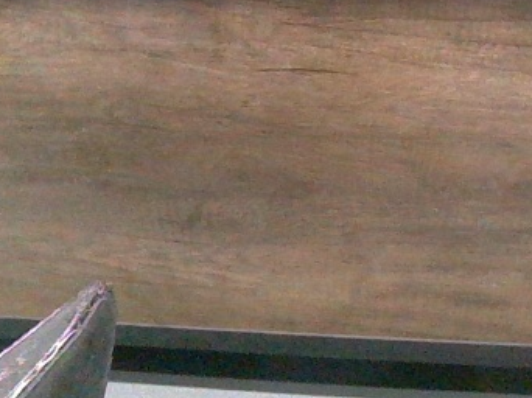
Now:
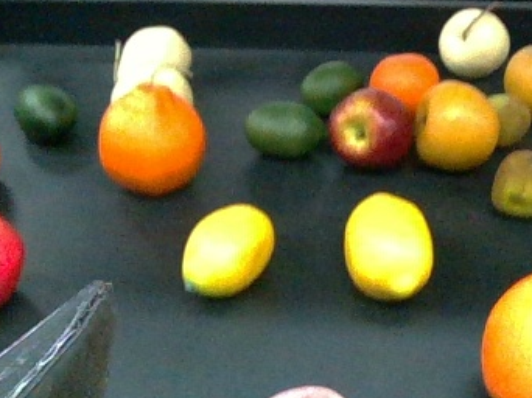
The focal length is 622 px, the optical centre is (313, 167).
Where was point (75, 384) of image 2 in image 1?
on the gripper
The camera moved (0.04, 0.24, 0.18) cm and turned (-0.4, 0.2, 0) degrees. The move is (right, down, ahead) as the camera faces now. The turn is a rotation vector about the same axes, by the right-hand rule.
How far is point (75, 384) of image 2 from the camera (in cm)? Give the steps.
Match in image 1: it moves with the camera, so can't triangulate
Depth by eye ≈ 8.4 cm
